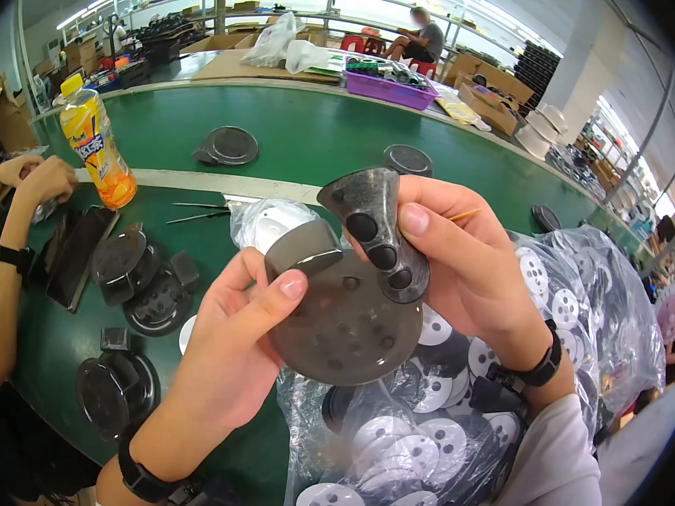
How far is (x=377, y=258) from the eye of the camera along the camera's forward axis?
3.71 inches

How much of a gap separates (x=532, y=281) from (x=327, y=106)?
26.76 inches

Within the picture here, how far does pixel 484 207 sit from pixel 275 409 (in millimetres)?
225

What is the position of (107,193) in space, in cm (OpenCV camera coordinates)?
(-32.3, -8.3, 25.2)

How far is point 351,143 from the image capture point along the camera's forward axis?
2.492 ft

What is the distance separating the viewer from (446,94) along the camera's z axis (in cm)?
71.9

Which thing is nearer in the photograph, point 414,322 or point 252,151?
point 414,322

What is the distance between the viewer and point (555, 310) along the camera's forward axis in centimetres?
26.9

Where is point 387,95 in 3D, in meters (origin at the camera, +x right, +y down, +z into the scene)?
(0.138, -0.413, 0.590)

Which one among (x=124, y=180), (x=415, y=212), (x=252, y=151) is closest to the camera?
(x=415, y=212)

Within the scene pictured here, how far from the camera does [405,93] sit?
587mm

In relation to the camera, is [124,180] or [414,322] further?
[124,180]

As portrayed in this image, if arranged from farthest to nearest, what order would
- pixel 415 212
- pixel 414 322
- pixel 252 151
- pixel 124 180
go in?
pixel 252 151, pixel 124 180, pixel 414 322, pixel 415 212

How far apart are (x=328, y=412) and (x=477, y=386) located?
141 mm

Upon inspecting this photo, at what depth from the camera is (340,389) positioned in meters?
0.22

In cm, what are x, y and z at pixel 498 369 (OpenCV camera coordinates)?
(15.6, 11.1, 19.6)

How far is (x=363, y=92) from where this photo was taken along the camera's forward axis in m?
0.59

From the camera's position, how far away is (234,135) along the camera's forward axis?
1.289 ft

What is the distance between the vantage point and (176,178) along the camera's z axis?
335mm

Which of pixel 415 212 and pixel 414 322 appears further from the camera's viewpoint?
pixel 414 322

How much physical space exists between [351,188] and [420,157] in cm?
40.4

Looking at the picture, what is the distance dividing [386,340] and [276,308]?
0.223 ft

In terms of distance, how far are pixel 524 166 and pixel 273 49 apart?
102.2 cm
